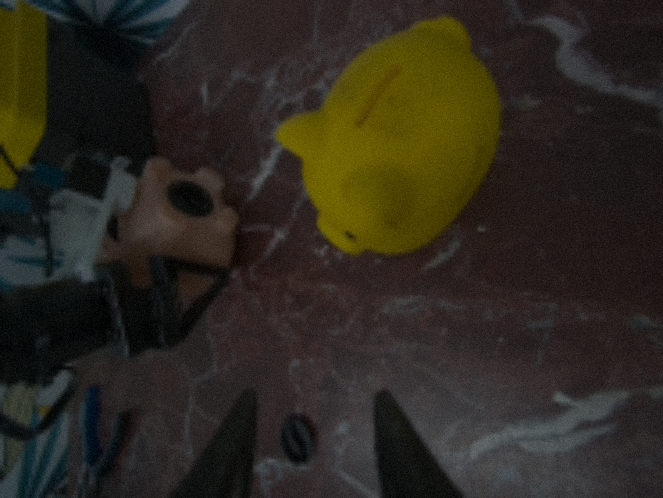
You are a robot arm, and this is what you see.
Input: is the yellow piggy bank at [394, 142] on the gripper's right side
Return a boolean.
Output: True
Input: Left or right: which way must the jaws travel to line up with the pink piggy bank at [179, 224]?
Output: left
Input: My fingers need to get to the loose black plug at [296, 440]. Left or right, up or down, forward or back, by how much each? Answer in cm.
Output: 1.5 to the left, then 17.0 down, then 8.9 forward
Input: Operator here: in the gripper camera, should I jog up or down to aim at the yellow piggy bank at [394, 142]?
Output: up
